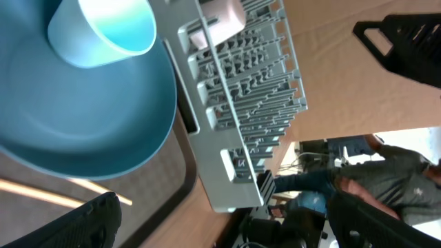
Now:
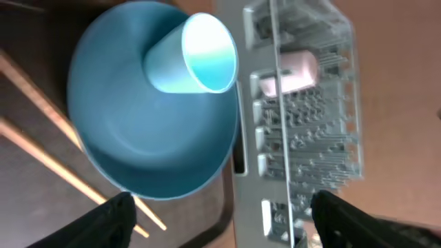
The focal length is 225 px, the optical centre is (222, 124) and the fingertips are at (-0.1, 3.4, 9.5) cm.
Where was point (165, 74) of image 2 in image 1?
[77, 47]
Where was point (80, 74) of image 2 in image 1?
out of view
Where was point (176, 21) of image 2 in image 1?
out of view
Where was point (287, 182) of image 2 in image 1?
[238, 127]
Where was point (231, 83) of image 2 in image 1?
[156, 40]
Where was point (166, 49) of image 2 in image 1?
[66, 17]
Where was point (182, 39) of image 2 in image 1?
[79, 1]
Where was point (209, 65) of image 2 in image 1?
[124, 27]
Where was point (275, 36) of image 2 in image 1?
out of view
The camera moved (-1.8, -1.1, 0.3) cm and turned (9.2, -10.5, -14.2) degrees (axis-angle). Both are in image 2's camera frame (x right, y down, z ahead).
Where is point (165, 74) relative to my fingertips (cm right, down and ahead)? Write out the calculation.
Match in image 1: (77, 47)
Lens distortion: small, but the shift is too small to rely on once the turn is undone
Estimated depth: about 22.8 cm
Right of the camera = (x - centre x) * depth / focal length = (165 - 222) * 22.8 / 225 = -5.8 cm
Down from the camera = (y - centre y) * depth / focal length = (74 - 124) * 22.8 / 225 = -5.1 cm
From the fingertips = (right, down, depth) - fingertips = (-5.8, -5.1, 22.8) - (-0.1, 3.4, 9.5) = (-5.7, -8.5, 13.3) cm
Between the fingers? no
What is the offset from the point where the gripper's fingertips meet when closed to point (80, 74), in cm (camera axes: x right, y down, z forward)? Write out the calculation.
Match in image 1: out of view, so can't triangulate
Estimated depth: about 18.2 cm
Right of the camera = (x - centre x) * depth / focal length = (80 - 222) * 18.2 / 225 = -11.5 cm
Down from the camera = (y - centre y) * depth / focal length = (74 - 124) * 18.2 / 225 = -4.0 cm
From the fingertips = (right, down, depth) - fingertips = (-11.5, -4.0, 18.2) - (-0.1, 3.4, 9.5) = (-11.4, -7.4, 8.7) cm
Between the fingers? no
